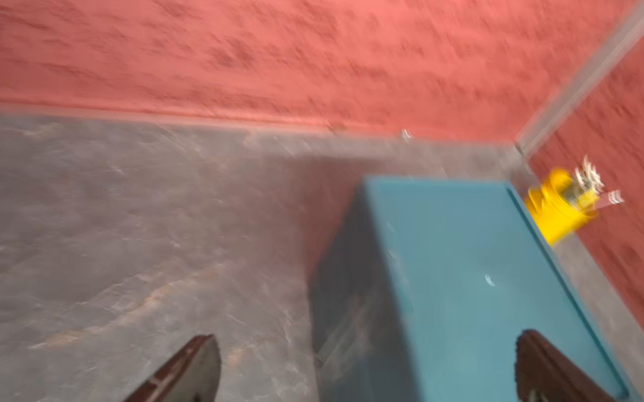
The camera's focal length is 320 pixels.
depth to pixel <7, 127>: 50.1cm.
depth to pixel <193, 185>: 51.7cm.
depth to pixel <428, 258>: 26.1cm.
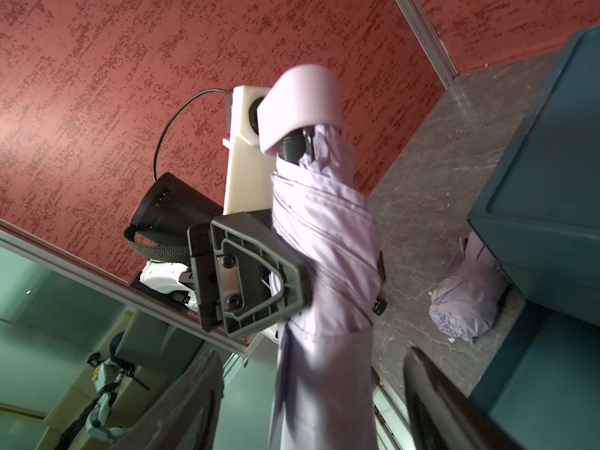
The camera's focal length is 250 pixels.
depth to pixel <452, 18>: 64.6cm.
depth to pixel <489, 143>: 51.4cm.
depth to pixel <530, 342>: 29.5cm.
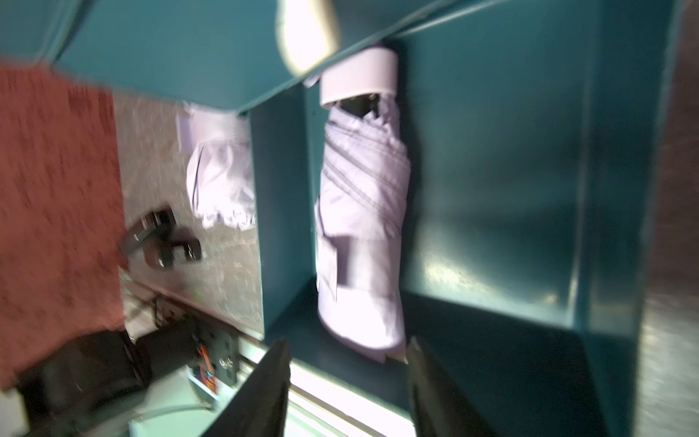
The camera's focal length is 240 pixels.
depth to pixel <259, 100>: 13.6cm.
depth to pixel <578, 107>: 12.0cm.
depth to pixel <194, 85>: 11.2cm.
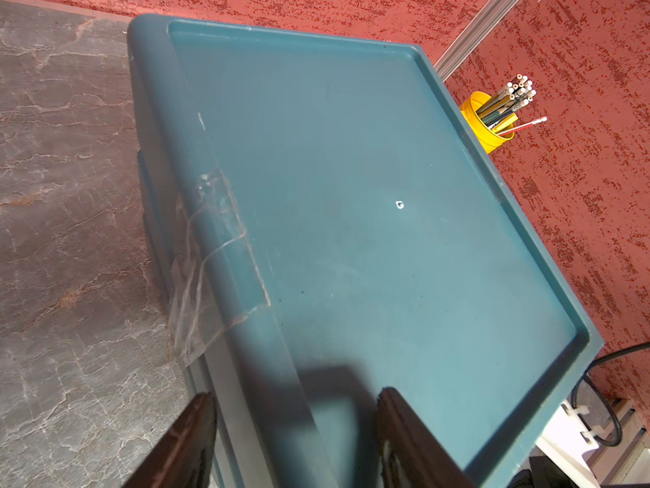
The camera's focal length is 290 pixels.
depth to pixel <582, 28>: 56.1cm.
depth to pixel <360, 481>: 8.6cm.
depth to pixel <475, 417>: 11.9cm.
